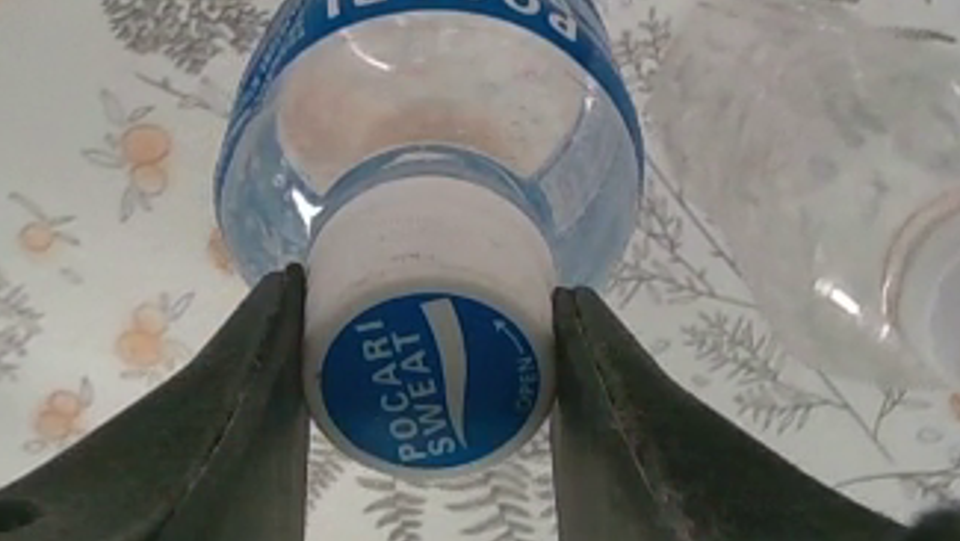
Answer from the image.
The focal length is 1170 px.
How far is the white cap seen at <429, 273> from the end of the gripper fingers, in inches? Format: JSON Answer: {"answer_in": 0.9}
